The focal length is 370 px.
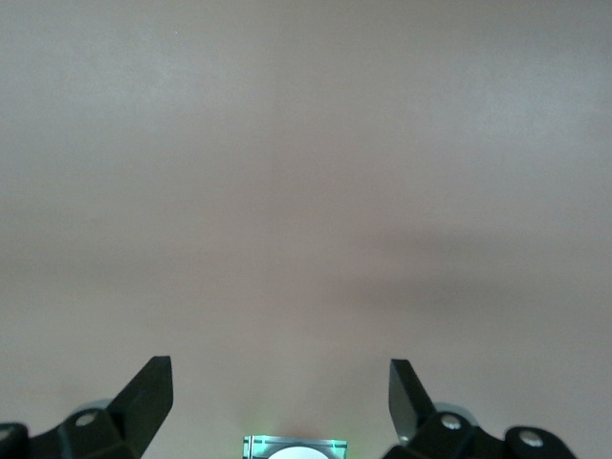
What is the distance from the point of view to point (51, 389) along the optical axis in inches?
25.94

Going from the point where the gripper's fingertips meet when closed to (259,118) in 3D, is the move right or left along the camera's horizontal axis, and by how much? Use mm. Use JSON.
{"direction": "left", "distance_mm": 62}

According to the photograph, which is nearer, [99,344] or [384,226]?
[384,226]

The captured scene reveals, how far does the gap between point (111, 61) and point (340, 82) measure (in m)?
0.330

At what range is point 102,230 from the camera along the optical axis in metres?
0.587

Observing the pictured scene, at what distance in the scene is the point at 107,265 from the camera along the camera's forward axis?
60.2cm

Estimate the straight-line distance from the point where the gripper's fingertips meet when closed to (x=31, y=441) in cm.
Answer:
9.0

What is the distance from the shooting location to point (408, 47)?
20.87 inches

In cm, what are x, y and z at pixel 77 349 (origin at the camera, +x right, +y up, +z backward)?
(-40.2, -20.7, -64.0)

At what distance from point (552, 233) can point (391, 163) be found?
299mm

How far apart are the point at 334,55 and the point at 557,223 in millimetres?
449

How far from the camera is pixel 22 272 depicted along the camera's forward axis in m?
0.600

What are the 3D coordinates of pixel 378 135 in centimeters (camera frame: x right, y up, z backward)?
(10.6, 14.5, -56.1)

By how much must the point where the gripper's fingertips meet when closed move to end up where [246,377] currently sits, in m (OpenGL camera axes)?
(-0.101, -0.204, -0.500)

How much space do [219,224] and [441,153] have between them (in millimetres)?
364

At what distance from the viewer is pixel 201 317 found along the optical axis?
2.071 ft

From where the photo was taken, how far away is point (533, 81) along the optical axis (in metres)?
0.548

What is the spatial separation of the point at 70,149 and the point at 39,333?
32.5 centimetres

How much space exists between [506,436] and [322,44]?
0.536 meters

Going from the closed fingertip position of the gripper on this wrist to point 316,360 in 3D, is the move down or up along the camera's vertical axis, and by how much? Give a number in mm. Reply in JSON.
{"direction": "down", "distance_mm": 170}

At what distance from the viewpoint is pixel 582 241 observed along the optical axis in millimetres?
614

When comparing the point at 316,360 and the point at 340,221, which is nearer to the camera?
the point at 340,221

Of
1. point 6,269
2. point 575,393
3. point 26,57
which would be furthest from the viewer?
point 575,393

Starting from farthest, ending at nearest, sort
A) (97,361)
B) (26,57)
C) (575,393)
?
(575,393), (97,361), (26,57)

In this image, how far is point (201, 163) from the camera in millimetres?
564

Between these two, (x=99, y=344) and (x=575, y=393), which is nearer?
(x=99, y=344)

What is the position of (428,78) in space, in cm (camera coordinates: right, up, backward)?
(17.7, 22.4, -54.2)
